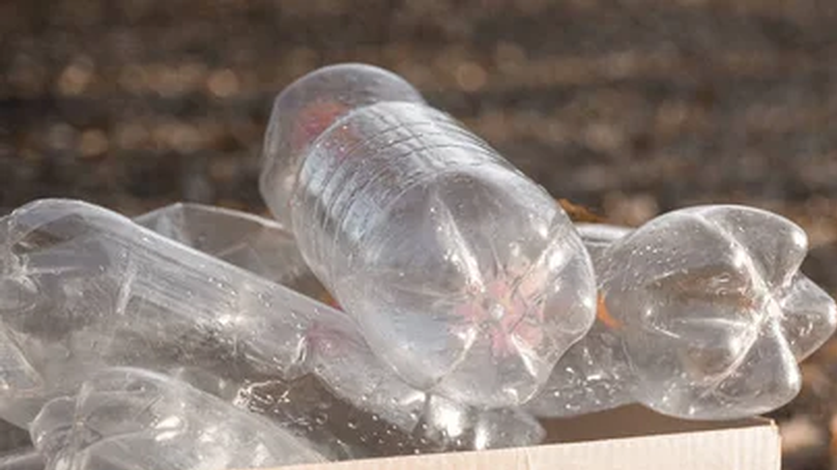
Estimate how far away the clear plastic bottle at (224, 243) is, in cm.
179.7
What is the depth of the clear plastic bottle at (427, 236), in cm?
163.7
